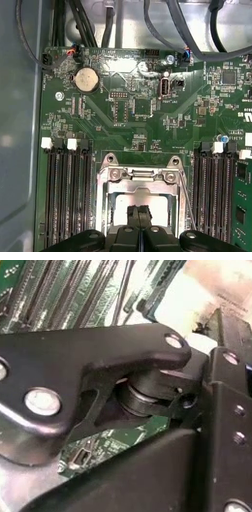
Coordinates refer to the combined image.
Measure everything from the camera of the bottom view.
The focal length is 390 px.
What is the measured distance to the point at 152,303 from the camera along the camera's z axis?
0.163 metres

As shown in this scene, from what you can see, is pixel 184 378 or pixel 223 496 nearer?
pixel 223 496

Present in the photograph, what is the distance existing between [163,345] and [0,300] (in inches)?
3.22

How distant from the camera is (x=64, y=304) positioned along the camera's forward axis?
0.173 metres

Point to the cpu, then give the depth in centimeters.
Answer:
[205, 284], 15.2 centimeters

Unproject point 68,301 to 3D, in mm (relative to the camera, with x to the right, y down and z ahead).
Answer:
(-24, -37, 172)

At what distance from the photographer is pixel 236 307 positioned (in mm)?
156

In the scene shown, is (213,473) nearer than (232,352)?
Yes

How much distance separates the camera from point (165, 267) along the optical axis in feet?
0.506

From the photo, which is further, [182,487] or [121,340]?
[121,340]

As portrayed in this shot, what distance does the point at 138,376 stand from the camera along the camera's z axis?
107mm

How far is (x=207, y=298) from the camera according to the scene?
15.5 centimetres

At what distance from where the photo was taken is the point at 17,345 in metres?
0.085

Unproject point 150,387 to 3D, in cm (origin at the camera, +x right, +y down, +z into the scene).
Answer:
(0.7, 0.0, 10.8)

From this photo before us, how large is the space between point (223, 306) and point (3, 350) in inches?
3.99

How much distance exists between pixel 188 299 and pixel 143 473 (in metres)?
0.101

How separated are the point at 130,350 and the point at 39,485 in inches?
1.61

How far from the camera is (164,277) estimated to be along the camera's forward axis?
0.156 metres
